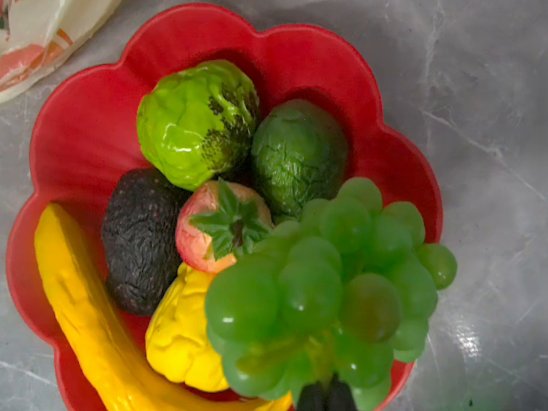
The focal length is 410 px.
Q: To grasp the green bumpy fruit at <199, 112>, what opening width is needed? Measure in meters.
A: 0.069 meters
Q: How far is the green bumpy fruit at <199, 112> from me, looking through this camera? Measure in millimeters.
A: 217 millimeters
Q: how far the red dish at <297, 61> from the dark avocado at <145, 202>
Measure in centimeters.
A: 11.8 centimeters
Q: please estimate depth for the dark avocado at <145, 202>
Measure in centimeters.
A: 23.8 centimeters
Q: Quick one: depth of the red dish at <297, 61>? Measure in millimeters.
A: 250 millimeters
